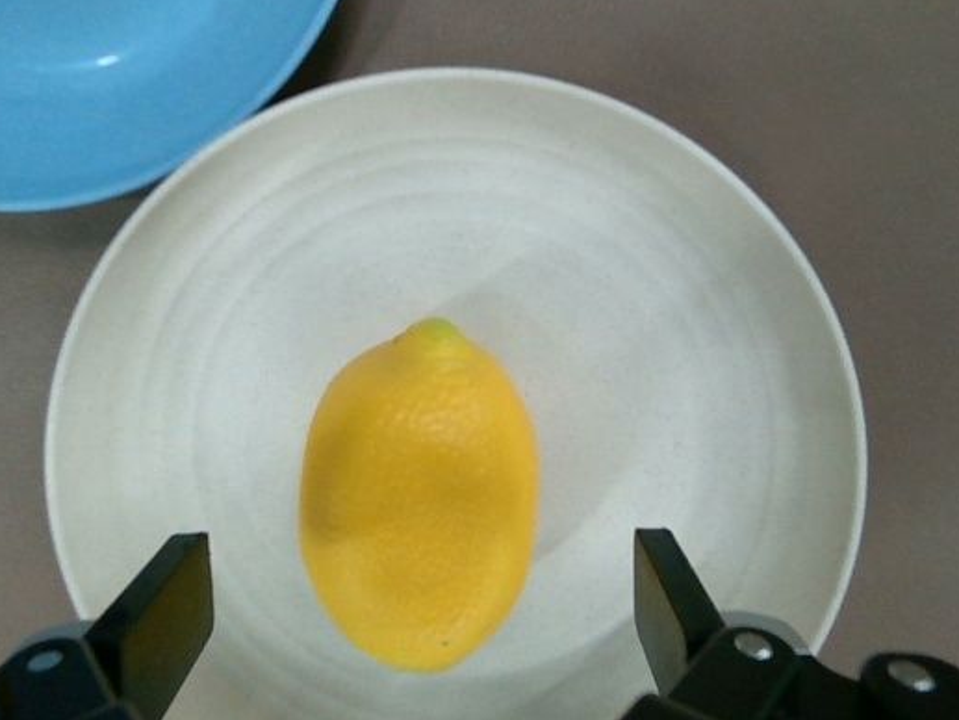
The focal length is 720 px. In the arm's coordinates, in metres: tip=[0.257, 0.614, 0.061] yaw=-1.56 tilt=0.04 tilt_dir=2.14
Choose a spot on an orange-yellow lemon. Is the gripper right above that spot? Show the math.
Orange-yellow lemon: pixel (423, 490)
Where the gripper would land: (423, 540)
Gap right in the image ≈ 0.001 m
Gap up in the image ≈ 0.011 m
Image right, in the arm's axes = (cos(yaw), sin(yaw)) = (cos(-1.56), sin(-1.56)) = (0.011, -1.000)
Image up, in the arm's axes = (-sin(yaw), cos(yaw)) = (1.000, 0.011)
Move = gap right × image right + gap up × image up = 0.001 × (0.011, -1.000) + 0.011 × (1.000, 0.011) = (0.011, -0.001) m
Target = tip + move = (0.257, 0.614) + (0.011, -0.001) = (0.268, 0.613) m
Distance to move = √(0.011² + (-0.001)²) = 0.011 m
Lined up (within 0.02 m)? 0.011 < 0.02, so yes
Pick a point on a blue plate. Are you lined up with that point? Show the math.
Blue plate: pixel (75, 2)
Where the gripper would land: (423, 540)
Gap right in the image ≈ -0.100 m
Gap up in the image ≈ 0.133 m
Image right, in the arm's axes = (cos(yaw), sin(yaw)) = (cos(-1.56), sin(-1.56)) = (0.011, -1.000)
Image up, in the arm's axes = (-sin(yaw), cos(yaw)) = (1.000, 0.011)
Move = gap right × image right + gap up × image up = -0.100 × (0.011, -1.000) + 0.133 × (1.000, 0.011) = (0.132, 0.101) m
Target = tip + move = (0.257, 0.614) + (0.132, 0.101) = (0.389, 0.715) m
Distance to move = √(0.132² + 0.101²) = 0.166 m
Lined up (within 0.02 m)? 0.166 ≥ 0.02, so no
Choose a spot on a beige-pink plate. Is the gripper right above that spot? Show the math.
Beige-pink plate: pixel (689, 318)
Where the gripper would land: (423, 540)
Gap right in the image ≈ 0.072 m
Gap up in the image ≈ 0.042 m
Image right, in the arm's axes = (cos(yaw), sin(yaw)) = (cos(-1.56), sin(-1.56)) = (0.011, -1.000)
Image up, in the arm's axes = (-sin(yaw), cos(yaw)) = (1.000, 0.011)
Move = gap right × image right + gap up × image up = 0.072 × (0.011, -1.000) + 0.042 × (1.000, 0.011) = (0.043, -0.072) m
Target = tip + move = (0.257, 0.614) + (0.043, -0.072) = (0.300, 0.542) m
Distance to move = √(0.043² + (-0.072)²) = 0.084 m
Lined up (within 0.02 m)? 0.084 ≥ 0.02, so no
